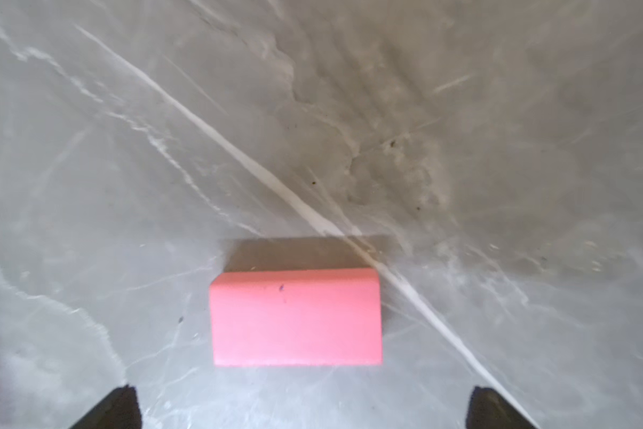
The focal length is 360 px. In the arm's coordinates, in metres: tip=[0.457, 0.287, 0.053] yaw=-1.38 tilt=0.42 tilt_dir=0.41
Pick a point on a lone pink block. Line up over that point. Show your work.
Lone pink block: pixel (295, 318)
Where the gripper would land: (305, 355)
Offset right in the image ≈ -0.004 m
Offset up in the image ≈ 0.012 m
Image right, in the arm's axes = (cos(yaw), sin(yaw)) = (cos(-1.38), sin(-1.38)) = (0.190, -0.982)
Image up, in the arm's axes = (-sin(yaw), cos(yaw)) = (0.982, 0.190)
Move = offset right × image right + offset up × image up = -0.004 × (0.190, -0.982) + 0.012 × (0.982, 0.190) = (0.011, 0.006) m
Target = tip + move = (0.457, 0.287) + (0.011, 0.006) = (0.468, 0.293) m
Length of the move = √(0.011² + 0.006²) = 0.013 m
Already lined up (within 0.02 m)? 0.013 < 0.02, so yes
